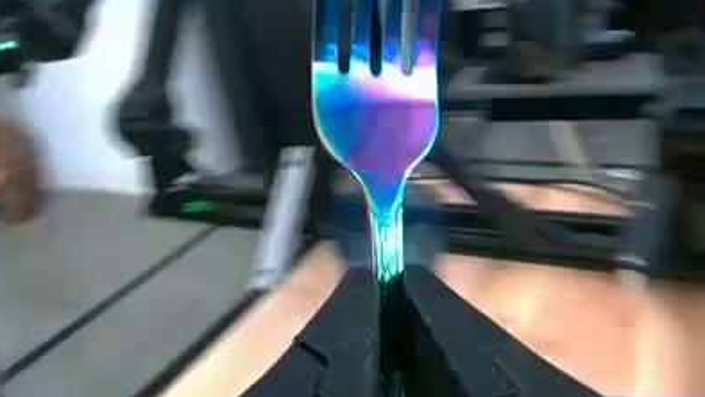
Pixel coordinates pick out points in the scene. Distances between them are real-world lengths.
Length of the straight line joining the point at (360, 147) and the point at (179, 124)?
~64.9 cm

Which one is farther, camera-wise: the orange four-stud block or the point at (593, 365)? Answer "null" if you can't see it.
null

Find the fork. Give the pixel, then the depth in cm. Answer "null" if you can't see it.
(373, 83), 10.5 cm

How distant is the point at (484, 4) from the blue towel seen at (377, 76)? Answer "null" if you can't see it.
null

